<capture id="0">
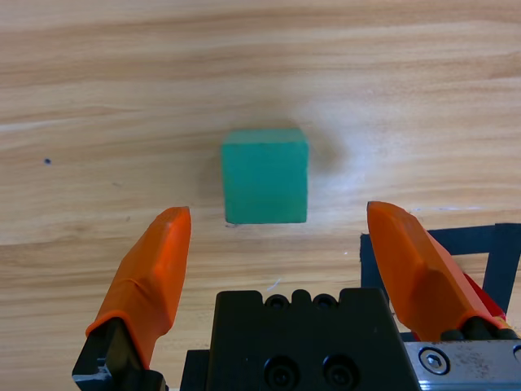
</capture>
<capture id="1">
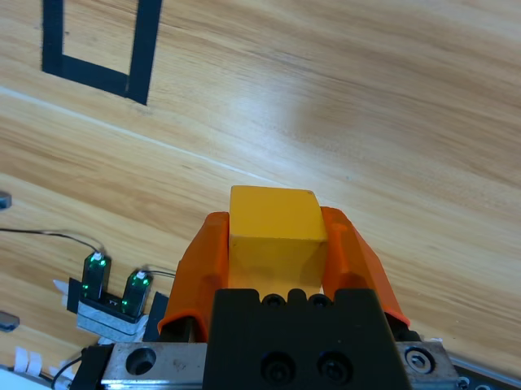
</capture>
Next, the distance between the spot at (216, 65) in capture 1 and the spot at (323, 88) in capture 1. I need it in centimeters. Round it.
9
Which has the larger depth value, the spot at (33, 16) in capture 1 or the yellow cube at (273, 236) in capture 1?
spot at (33, 16) in capture 1
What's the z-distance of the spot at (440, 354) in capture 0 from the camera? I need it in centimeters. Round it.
7
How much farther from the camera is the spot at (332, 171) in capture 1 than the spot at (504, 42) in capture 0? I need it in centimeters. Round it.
11
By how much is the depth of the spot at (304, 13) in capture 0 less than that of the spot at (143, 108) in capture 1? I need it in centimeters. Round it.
12
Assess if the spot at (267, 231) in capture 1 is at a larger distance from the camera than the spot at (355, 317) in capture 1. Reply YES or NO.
YES.
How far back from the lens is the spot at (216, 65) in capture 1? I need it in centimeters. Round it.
26
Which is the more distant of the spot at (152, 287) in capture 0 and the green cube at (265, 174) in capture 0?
green cube at (265, 174) in capture 0
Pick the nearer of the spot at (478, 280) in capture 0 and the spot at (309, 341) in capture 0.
spot at (309, 341) in capture 0
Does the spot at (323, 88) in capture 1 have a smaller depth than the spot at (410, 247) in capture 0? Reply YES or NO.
NO.
